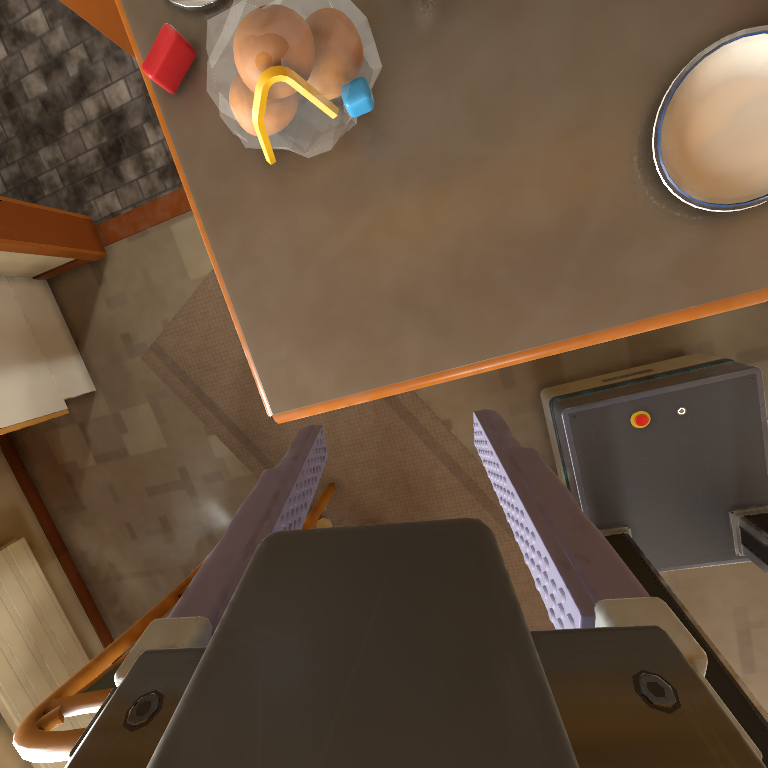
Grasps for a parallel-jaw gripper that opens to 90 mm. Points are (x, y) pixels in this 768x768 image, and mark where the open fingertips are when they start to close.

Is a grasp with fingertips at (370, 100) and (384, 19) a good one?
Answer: No

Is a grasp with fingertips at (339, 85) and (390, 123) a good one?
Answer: Yes

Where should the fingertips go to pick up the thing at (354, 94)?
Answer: [[340, 121], [385, 92]]

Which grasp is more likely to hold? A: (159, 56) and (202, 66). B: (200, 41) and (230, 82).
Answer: A

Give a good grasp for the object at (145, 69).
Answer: [[157, 98], [197, 31]]

